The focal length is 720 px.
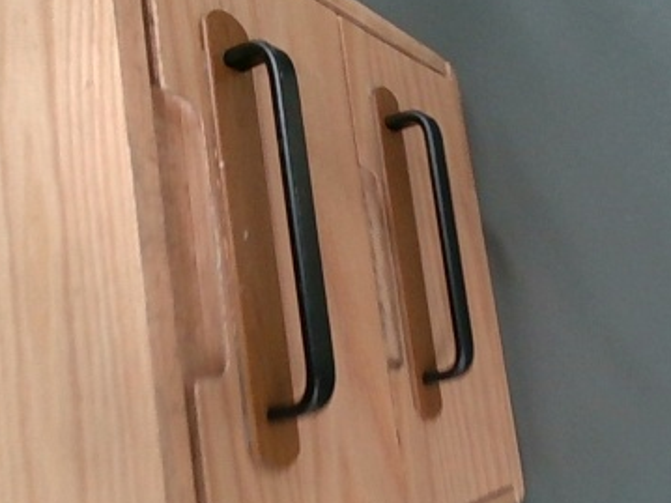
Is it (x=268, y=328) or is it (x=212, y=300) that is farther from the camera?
(x=268, y=328)

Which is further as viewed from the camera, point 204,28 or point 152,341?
point 204,28

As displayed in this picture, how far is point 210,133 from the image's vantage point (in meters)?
0.305

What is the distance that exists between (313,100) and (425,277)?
0.130 m

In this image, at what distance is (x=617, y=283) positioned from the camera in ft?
1.616

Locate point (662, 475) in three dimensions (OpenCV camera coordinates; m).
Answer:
(0.219, 0.150, 0.463)

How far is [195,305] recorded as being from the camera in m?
0.281

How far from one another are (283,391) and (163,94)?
0.132 m

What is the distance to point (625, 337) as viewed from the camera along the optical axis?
48.7cm

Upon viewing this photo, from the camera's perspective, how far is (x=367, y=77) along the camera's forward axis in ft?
1.414

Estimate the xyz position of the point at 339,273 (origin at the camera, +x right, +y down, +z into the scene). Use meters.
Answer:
(0.002, 0.012, 0.365)

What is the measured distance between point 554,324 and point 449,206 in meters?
0.141

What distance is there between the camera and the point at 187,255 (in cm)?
28.3

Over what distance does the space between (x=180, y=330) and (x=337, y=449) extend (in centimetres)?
10.8

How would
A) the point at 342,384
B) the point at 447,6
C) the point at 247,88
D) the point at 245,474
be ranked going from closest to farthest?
the point at 245,474, the point at 247,88, the point at 342,384, the point at 447,6

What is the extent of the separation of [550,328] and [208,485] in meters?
0.326

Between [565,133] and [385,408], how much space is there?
0.260m

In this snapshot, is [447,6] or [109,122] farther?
[447,6]

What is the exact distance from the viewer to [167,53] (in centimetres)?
29.7

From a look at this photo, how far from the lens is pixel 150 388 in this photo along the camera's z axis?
259 millimetres

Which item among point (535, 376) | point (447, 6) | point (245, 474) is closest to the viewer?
point (245, 474)

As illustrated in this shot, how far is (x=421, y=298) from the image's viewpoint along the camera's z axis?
433 mm

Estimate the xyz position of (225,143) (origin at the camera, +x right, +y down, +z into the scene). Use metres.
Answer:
(-0.046, -0.045, 0.310)
